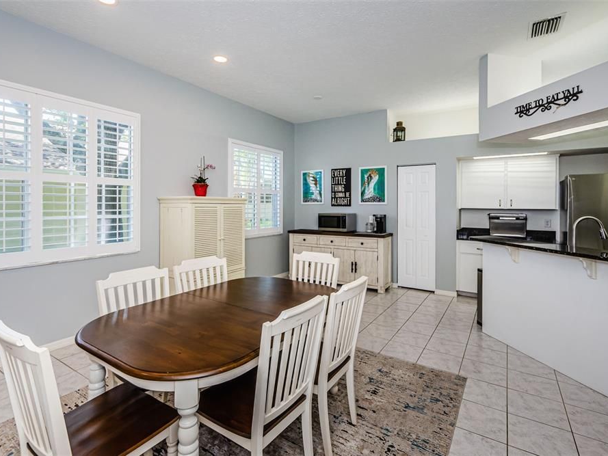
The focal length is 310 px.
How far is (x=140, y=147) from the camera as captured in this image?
11.7 feet

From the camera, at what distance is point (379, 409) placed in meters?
2.09

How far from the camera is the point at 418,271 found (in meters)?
5.02

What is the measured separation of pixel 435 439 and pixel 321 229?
13.0 ft

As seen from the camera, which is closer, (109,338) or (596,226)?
(109,338)

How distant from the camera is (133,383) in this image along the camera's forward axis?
4.05ft

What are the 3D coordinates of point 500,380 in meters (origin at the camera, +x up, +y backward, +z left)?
(-1.21, -2.42, -1.56)

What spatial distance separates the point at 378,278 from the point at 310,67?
10.5ft

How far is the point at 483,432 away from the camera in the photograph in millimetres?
1856

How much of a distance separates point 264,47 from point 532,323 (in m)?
3.73

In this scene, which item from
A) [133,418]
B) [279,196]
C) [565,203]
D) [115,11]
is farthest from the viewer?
[279,196]

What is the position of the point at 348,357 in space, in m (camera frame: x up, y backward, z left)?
(-0.82, -1.96, -0.29)

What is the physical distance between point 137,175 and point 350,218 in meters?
3.30

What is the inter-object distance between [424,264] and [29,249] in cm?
493

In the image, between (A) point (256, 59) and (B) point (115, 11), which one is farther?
(A) point (256, 59)

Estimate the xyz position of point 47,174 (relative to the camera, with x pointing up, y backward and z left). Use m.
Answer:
(0.49, -2.86, 2.35)

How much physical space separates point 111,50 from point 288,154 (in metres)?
3.31

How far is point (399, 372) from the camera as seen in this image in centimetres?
256

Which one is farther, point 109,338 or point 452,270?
point 452,270

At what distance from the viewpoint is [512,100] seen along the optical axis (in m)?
3.29

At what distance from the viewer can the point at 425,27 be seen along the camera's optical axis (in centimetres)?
283

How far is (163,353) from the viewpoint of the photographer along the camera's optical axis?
1345 millimetres

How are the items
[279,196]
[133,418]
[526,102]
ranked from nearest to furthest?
[133,418]
[526,102]
[279,196]
